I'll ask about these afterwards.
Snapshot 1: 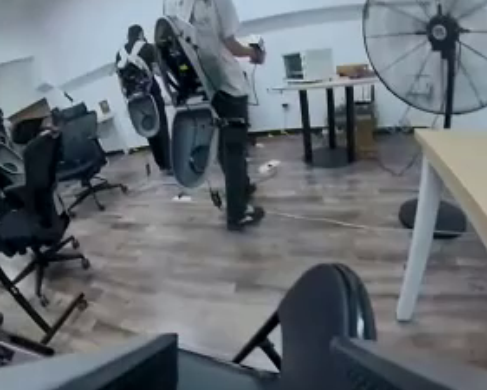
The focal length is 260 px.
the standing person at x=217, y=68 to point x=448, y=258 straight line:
1.60 m.
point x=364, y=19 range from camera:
1.17 m.
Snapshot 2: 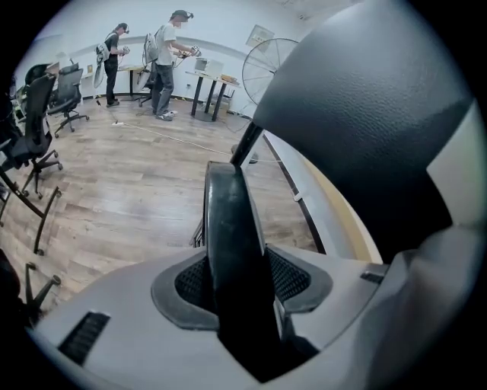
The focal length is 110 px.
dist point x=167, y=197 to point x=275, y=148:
2.03 m.
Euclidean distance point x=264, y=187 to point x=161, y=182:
1.15 m.
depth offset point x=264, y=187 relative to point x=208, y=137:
-0.27 m.
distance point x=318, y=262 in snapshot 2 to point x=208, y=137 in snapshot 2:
1.99 m.
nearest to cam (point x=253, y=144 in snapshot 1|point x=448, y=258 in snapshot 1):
Point x=448, y=258 in snapshot 1.
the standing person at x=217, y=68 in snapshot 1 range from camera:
1.34 m.
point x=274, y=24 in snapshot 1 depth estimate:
2.93 m.
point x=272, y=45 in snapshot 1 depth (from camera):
3.07 m.
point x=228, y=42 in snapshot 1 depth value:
1.33 m.
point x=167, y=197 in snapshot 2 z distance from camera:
0.88 m.
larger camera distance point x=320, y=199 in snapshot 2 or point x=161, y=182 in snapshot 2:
Point x=320, y=199 in snapshot 2.
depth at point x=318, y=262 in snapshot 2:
0.07 m.
